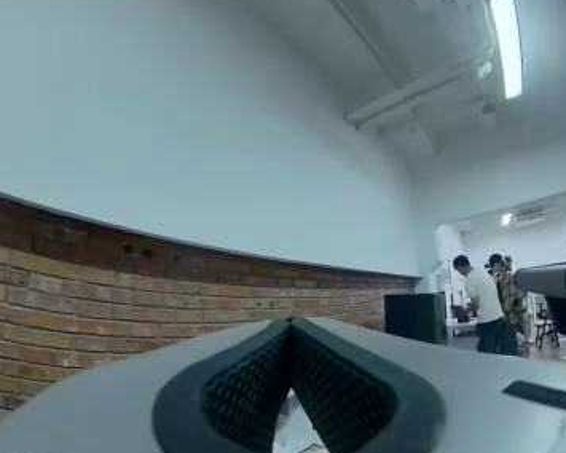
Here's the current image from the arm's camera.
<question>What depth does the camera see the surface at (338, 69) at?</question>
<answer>201.3 centimeters</answer>
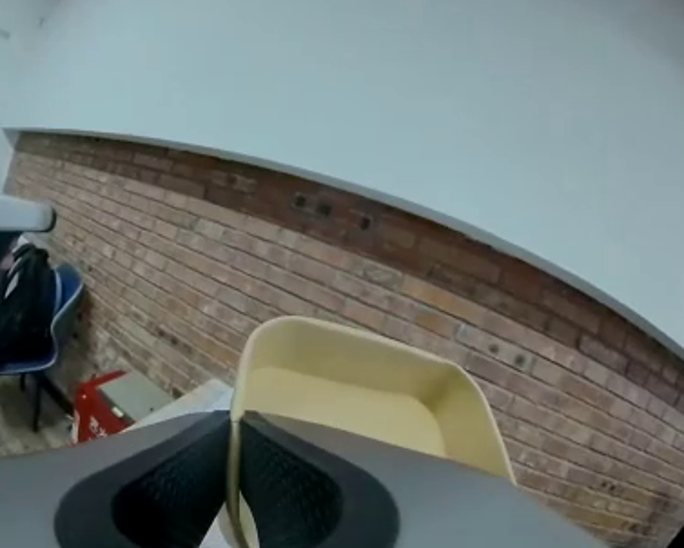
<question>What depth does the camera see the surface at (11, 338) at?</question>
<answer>55.2 centimeters</answer>
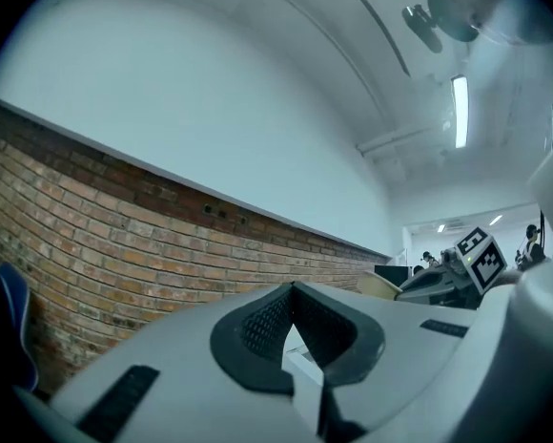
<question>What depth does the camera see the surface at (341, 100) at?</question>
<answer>145.6 centimeters</answer>
